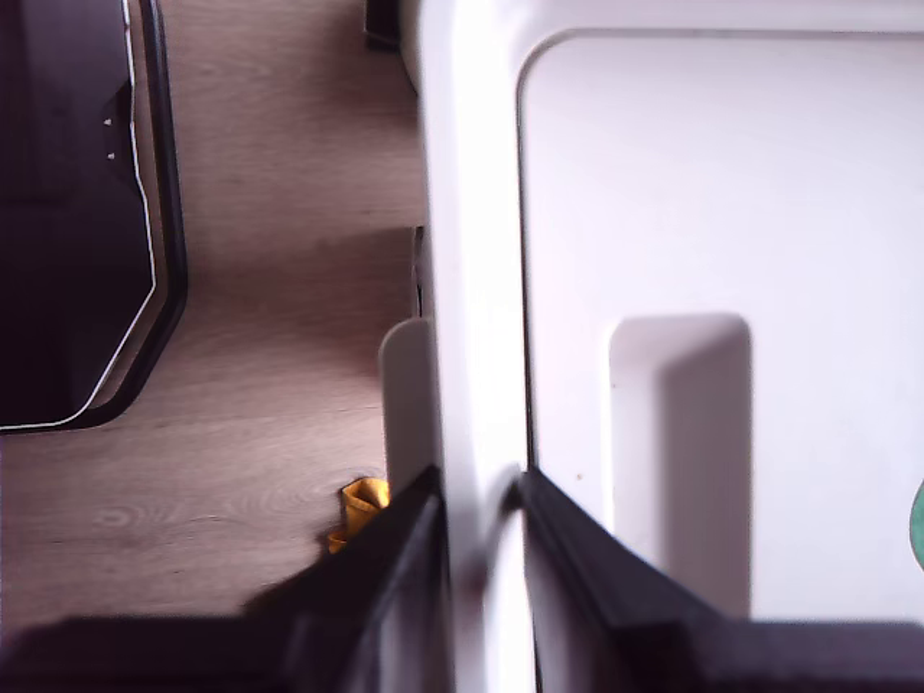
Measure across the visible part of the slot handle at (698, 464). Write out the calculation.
True size ≈ 3.2 cm
Opposite edges: (607, 463), (750, 465)
Size in pixels = √((750 − 607)² + (465 − 463)²) = 143 px
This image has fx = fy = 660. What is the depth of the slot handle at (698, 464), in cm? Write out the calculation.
Distance = focal length × true size ÷ size in pixels = 660 × 3.2 ÷ 143 = 14.8 cm
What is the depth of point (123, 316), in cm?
63.7
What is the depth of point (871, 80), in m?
0.135
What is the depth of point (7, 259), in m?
0.587
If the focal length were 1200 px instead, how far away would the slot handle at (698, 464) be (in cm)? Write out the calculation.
Distance = focal length × true size ÷ size in pixels = 1200 × 3.2 ÷ 143 = 26.9 cm
